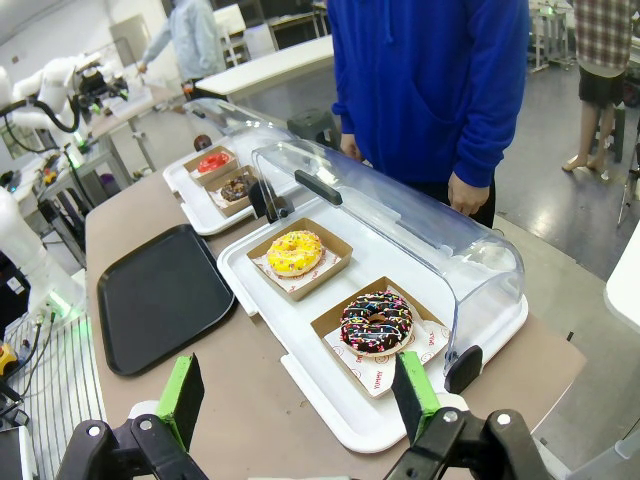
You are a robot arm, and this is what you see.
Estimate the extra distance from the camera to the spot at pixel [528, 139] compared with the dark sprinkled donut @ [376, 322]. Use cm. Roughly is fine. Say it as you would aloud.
one hundred eighty-five centimetres

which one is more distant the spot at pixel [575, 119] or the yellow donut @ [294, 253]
the spot at pixel [575, 119]

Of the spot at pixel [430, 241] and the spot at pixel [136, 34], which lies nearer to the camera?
the spot at pixel [430, 241]

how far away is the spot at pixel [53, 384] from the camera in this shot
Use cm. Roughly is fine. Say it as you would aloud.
sixty-nine centimetres

